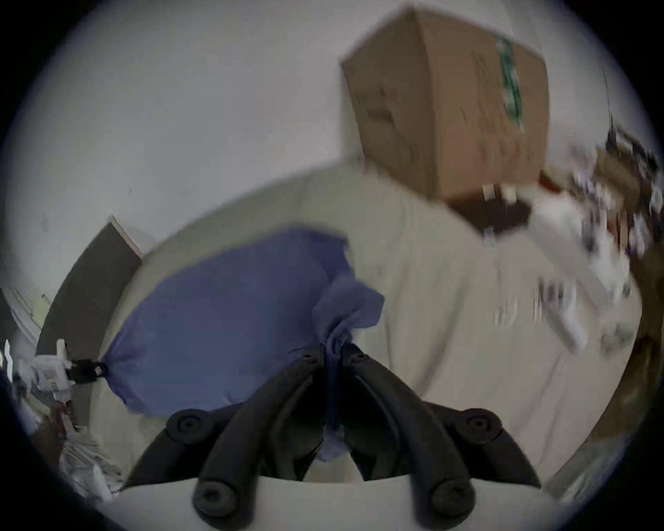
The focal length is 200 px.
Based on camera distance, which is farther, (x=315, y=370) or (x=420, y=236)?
(x=420, y=236)

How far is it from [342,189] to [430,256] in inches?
13.53

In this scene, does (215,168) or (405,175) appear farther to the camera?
(215,168)

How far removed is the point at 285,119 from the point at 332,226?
2.194ft

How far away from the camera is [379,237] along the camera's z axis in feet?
1.167

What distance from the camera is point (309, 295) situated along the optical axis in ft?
0.999

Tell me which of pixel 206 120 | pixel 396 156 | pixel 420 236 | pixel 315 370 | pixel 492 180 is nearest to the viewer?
pixel 315 370

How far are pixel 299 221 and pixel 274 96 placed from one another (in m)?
0.658

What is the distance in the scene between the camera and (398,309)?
24.9cm

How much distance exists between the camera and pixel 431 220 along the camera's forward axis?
352mm

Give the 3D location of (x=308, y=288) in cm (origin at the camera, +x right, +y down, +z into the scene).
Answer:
(-3.8, 3.6, 31.0)

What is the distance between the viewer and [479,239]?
0.286 meters

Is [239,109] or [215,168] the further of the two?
[215,168]

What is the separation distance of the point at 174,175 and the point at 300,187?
0.731 meters

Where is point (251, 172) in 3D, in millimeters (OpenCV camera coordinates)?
(-391, -456, 843)

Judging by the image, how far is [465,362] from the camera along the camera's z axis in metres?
0.174

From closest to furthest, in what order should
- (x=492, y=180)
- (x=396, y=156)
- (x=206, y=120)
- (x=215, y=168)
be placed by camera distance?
(x=492, y=180)
(x=396, y=156)
(x=206, y=120)
(x=215, y=168)

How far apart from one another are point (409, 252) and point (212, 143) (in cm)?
95.5

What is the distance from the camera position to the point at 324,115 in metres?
0.723

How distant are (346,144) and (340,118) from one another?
5.31 inches

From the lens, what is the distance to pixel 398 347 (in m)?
0.213

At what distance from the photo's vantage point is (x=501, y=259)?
24.4 cm

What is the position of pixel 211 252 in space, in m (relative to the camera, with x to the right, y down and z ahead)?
(-0.362, -0.041, 0.521)
